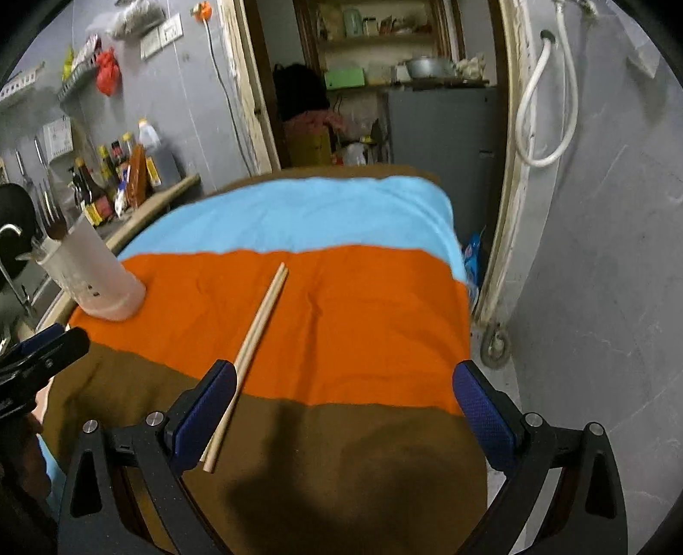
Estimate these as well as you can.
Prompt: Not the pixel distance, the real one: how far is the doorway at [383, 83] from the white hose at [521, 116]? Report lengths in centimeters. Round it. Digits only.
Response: 143

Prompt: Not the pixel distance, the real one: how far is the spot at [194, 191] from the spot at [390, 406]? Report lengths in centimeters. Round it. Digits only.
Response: 87

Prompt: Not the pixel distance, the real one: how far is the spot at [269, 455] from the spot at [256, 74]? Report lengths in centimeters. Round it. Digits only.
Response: 80

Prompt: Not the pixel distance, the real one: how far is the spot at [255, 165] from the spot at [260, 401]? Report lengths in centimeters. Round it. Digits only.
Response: 70

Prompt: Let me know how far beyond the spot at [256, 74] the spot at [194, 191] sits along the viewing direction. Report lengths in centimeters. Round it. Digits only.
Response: 21

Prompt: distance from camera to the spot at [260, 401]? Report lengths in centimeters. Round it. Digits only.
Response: 15

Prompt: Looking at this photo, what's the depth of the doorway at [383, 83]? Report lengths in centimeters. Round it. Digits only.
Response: 142

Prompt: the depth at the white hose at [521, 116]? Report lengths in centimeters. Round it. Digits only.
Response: 37

